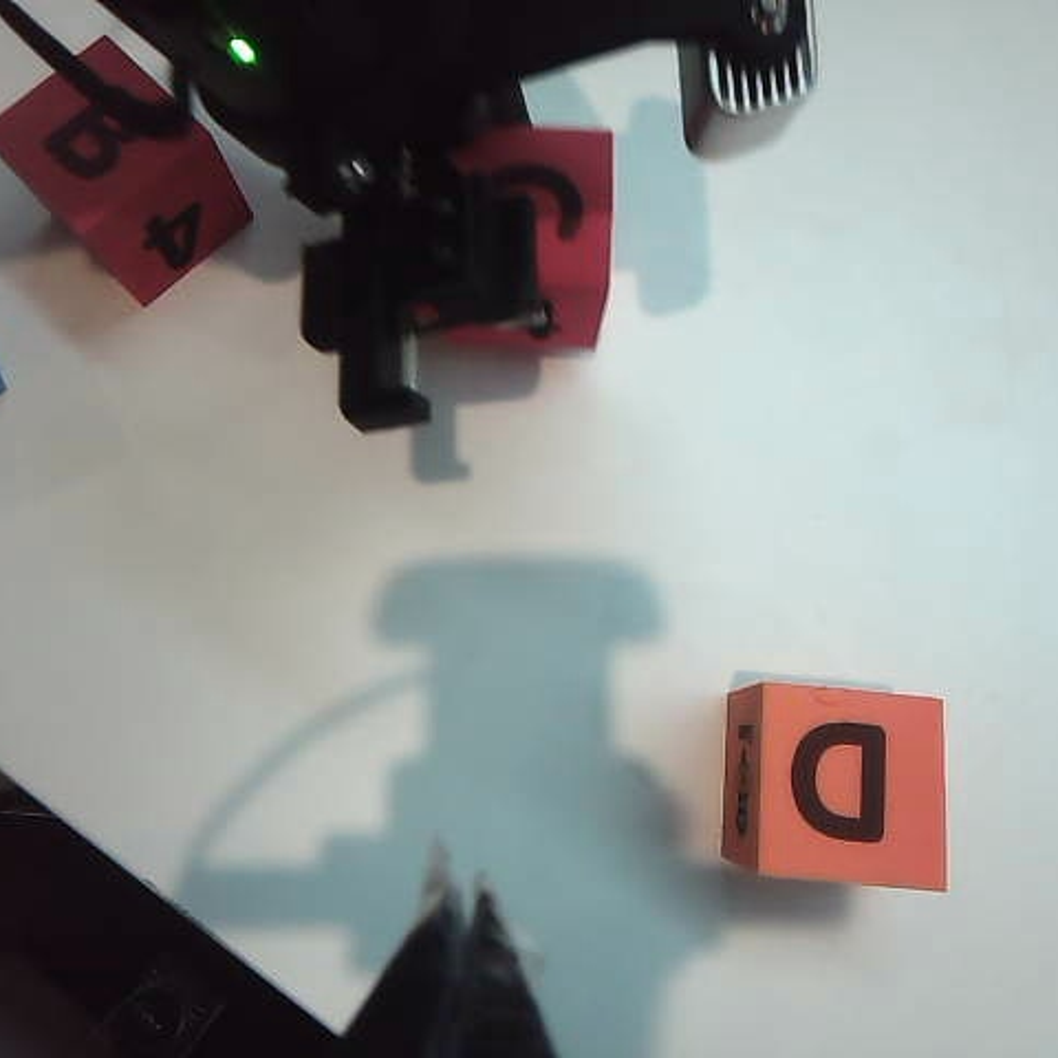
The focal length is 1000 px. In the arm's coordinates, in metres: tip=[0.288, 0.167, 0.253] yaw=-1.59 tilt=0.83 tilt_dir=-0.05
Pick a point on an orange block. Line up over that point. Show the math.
Orange block: pixel (836, 772)
Going straight down, the gripper lands at: (510, 843)
Gap right in the image ≈ 0.089 m
Gap up in the image ≈ 0.022 m
Image right, in the arm's axes = (cos(yaw), sin(yaw)) = (cos(-1.59), sin(-1.59)) = (-0.019, -1.000)
Image up, in the arm's axes = (-sin(yaw), cos(yaw)) = (1.000, -0.019)
Move = gap right × image right + gap up × image up = 0.089 × (-0.019, -1.000) + 0.022 × (1.000, -0.019) = (0.020, -0.089) m
New position = tip + move = (0.288, 0.167) + (0.020, -0.089) = (0.308, 0.078) m
Length of the move = √(0.020² + (-0.089)²) = 0.091 m
Already lined up (within 0.02 m)? 0.091 ≥ 0.02, so no
